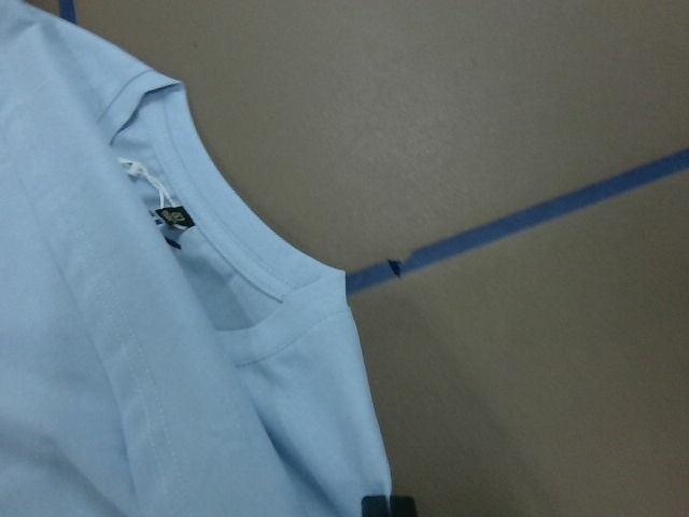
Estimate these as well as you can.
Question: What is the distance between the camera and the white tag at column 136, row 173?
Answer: 0.263 metres

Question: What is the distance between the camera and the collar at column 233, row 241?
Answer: 0.240 metres

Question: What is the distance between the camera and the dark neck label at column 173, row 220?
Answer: 0.249 metres

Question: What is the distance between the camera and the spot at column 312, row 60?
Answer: 0.294 metres

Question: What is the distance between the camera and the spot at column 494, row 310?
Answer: 0.220 metres

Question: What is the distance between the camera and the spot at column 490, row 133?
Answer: 0.260 metres

